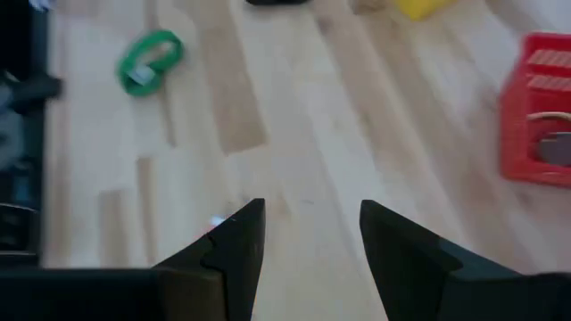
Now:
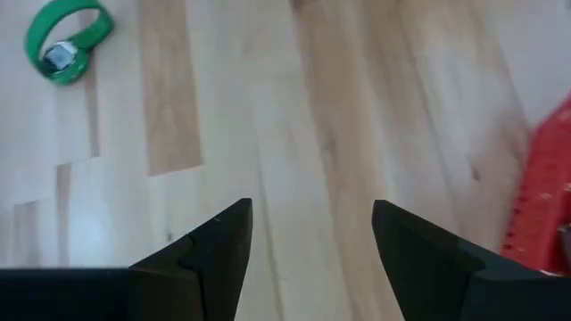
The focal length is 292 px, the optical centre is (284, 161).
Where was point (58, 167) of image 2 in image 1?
[139, 161]
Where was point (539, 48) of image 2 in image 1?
[491, 46]
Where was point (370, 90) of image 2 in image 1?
[387, 80]
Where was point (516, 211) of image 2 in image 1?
[504, 144]
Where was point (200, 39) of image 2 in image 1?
[253, 58]
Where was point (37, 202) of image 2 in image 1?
[119, 190]
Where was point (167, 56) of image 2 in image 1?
[228, 71]
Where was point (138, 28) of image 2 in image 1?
[202, 54]
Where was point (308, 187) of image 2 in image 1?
[354, 149]
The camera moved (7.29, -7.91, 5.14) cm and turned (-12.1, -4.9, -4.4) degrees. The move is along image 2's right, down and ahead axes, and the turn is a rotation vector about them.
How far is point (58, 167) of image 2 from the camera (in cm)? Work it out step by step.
Same point in image 1: (139, 161)
Lens distortion: small
Without the rotation = (139, 161) rotated by (12.1, 4.9, 4.4) degrees = (168, 89)
Disparity in x = 168 − 58 = 110 px
Pixels from centre = 168 − 284 = -116 px
Depth = (focal length × move right − pixels from centre × move ahead) ÷ disparity = (292 × 7.29 − (-116) × 5.14) ÷ 110 = (2128.68 − (-596.24)) ÷ 110 = 2724.92 ÷ 110 = 24.8 cm
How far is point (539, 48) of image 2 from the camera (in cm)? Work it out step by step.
Same point in image 1: (491, 46)
Lens distortion: small
Without the rotation = (491, 46) rotated by (12.1, 4.9, 4.4) degrees = (572, -24)
Disparity in y = -24 − 48 = -72 px
Pixels from centre = -24 − 161 = -185 px
Depth = (focal length × move down − pixels from centre × move ahead) ÷ disparity = (292 × (-7.91) − (-185) × 5.14) ÷ (-72) = (-2309.72 − (-950.9)) ÷ (-72) = -1358.82 ÷ (-72) = 18.9 cm
